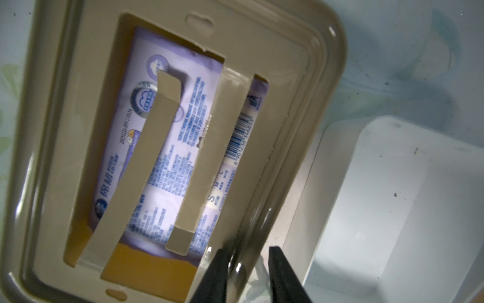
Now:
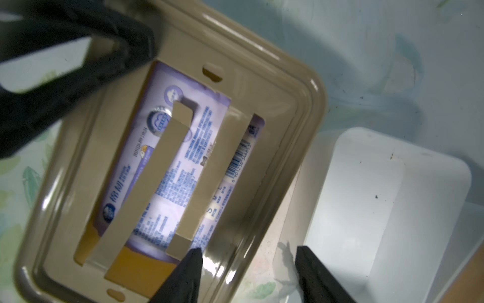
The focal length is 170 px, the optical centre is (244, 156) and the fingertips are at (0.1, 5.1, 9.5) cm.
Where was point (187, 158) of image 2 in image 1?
[181, 141]
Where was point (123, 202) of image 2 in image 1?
[113, 196]
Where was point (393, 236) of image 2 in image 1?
[411, 238]
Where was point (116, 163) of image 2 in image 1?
[102, 153]
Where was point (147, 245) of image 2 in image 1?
[146, 241]
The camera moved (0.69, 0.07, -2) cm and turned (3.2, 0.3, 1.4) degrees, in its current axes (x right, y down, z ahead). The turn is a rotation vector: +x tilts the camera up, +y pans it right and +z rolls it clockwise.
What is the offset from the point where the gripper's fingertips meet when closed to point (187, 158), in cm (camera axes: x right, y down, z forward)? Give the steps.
Match in image 1: (181, 141)
Lens distortion: small
With the camera's turn undone = (181, 141) rotated by (-3.2, -0.3, -1.4) degrees = (180, 152)
Disparity in x = 180 − 187 = -7 px, too small to triangulate
Estimated depth ≈ 12.0 cm
Right of the camera = (x − centre x) × depth ÷ focal length = (187 − 244) × 12.0 ÷ 170 = -4.0 cm
Down from the camera = (y − centre y) × depth ÷ focal length = (158 − 156) × 12.0 ÷ 170 = 0.1 cm
Offset = (right, down, depth) − fingertips = (-4.0, 0.1, 12.0) − (0.1, 5.1, 9.5) = (-4.1, -5.0, 2.5) cm
Would closing now pinch that exact spot? no
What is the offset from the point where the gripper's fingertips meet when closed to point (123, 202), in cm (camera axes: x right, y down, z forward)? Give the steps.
Match in image 1: (113, 196)
Lens distortion: small
With the camera's turn undone = (113, 196) rotated by (-3.2, -0.3, -1.4) degrees = (111, 210)
Disparity in x = 111 − 123 = -12 px
Pixels from centre = 111 − 244 = -133 px
Depth = (focal length × move right − pixels from centre × move ahead) ÷ disparity = (170 × 0.69 − (-133) × (-2)) ÷ (-12) = (117.3 − 266) ÷ (-12) = -148.7 ÷ (-12) = 12.4 cm
Right of the camera ≈ -8.8 cm
Down from the camera ≈ 3.1 cm
Offset = (right, down, depth) − fingertips = (-8.8, 3.1, 12.4) − (0.1, 5.1, 9.5) = (-8.9, -2.0, 2.9) cm
Would closing now pinch that exact spot? no
